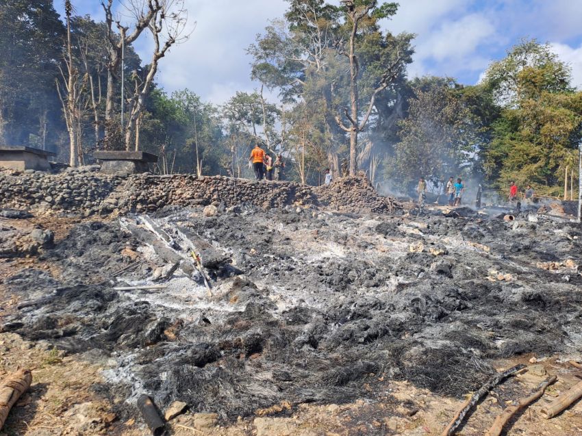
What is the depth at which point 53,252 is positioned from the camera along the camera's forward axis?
23.4 feet

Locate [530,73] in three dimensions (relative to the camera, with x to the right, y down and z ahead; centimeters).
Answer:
(1435, -864, 2134)

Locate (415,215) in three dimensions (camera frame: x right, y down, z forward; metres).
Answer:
(4.68, -0.10, 13.37)

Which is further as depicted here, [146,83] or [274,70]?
[274,70]

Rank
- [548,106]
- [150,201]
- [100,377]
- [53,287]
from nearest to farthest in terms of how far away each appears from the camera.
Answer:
[100,377] → [53,287] → [150,201] → [548,106]

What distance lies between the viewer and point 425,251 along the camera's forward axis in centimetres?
824

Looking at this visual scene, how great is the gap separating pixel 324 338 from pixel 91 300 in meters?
3.44

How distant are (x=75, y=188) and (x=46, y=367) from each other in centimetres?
723

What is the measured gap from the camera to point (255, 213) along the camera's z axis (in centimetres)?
1084

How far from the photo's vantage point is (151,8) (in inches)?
523

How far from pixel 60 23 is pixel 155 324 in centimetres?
2701

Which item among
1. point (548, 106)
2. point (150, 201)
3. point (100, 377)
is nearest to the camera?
point (100, 377)

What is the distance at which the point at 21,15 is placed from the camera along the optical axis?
21.6 meters

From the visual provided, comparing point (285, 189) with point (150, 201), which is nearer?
point (150, 201)

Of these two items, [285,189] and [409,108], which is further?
[409,108]

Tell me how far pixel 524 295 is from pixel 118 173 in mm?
10256

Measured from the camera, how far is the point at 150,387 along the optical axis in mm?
3305

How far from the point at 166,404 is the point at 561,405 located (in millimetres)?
3291

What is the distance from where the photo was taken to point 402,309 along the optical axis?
5.28 m

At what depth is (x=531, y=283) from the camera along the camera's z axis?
21.6 ft

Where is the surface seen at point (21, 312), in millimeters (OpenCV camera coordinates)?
(-3646, 1279, 4832)

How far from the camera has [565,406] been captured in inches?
116

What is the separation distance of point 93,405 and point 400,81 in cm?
2573
